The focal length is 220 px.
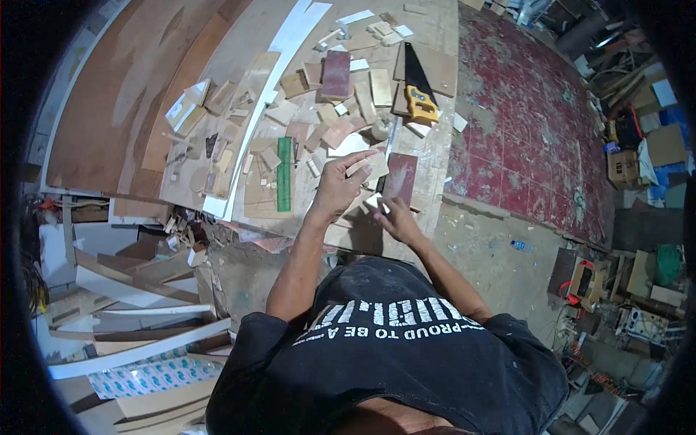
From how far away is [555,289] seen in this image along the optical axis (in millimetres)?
1647

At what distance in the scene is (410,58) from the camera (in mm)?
686

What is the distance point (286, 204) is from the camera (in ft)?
2.31

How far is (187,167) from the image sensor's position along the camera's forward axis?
678 mm

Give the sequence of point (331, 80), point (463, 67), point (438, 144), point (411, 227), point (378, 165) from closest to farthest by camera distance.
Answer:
1. point (378, 165)
2. point (411, 227)
3. point (331, 80)
4. point (438, 144)
5. point (463, 67)

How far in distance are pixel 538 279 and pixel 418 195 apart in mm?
1832

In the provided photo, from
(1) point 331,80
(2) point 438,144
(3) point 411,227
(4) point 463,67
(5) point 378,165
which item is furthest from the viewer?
(4) point 463,67

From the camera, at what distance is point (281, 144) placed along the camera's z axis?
697 millimetres

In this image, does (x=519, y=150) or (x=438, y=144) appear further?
(x=519, y=150)

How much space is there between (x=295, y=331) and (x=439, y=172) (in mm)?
668

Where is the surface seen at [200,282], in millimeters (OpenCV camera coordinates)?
(-1230, 445, 1360)

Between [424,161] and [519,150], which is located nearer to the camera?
[424,161]

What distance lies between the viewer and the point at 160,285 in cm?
106.6

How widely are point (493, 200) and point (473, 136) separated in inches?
18.48

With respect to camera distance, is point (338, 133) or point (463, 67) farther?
point (463, 67)

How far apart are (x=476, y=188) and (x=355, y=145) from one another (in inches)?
41.32

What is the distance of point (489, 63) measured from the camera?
129.6cm

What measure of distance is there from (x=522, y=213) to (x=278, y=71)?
183.3 cm

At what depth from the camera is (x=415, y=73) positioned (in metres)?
0.69

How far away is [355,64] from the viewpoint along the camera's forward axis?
2.236 feet

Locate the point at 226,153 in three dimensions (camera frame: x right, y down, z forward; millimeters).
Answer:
(-466, -248, 647)

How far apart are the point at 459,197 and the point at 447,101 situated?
2.569ft

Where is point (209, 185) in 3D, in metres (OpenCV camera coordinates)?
(-0.521, -0.137, 0.637)
